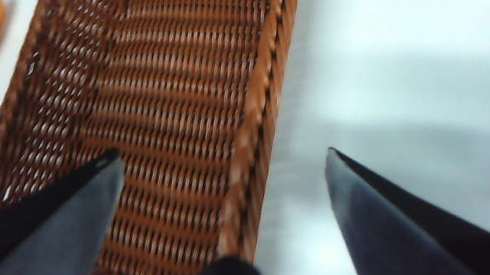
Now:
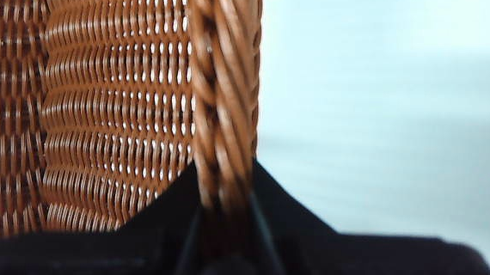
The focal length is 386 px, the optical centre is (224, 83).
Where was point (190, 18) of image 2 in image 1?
moved
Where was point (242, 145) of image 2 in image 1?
moved
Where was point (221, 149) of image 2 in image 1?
moved
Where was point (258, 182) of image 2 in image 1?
on the gripper
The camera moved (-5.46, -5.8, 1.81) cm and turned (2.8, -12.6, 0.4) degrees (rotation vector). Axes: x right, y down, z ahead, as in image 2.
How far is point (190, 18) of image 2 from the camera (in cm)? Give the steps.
In image 1: it moved, so can't triangulate
Depth by eye ≈ 9.8 cm
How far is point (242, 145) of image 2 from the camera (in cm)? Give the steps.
In image 1: it moved, so can't triangulate
Depth by eye ≈ 9.7 cm
